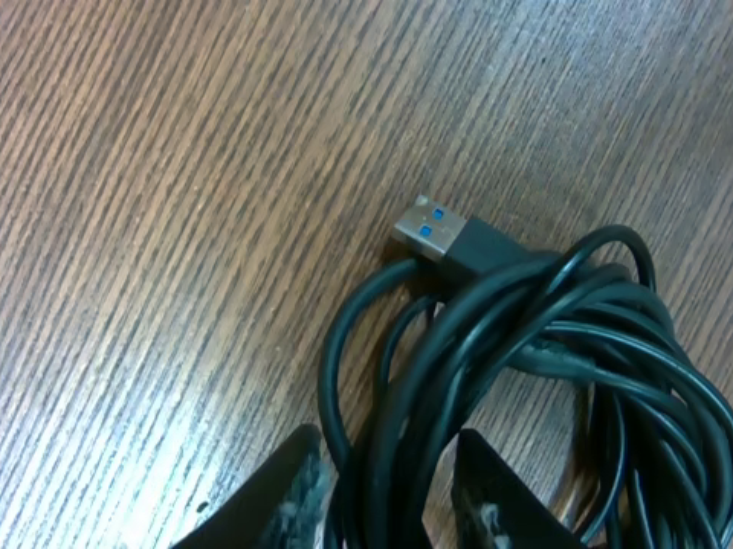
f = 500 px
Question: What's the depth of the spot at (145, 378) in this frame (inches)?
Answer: I'd say 4.5 in.

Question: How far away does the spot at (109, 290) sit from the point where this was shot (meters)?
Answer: 0.115 m from the camera.

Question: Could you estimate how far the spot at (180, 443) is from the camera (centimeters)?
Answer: Its depth is about 11.6 cm.

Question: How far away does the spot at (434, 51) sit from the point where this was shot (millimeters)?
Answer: Roughly 114 mm from the viewpoint.

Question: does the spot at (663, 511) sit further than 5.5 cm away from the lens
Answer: yes

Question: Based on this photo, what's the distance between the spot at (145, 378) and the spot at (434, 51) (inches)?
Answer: The distance is about 4.0 in.

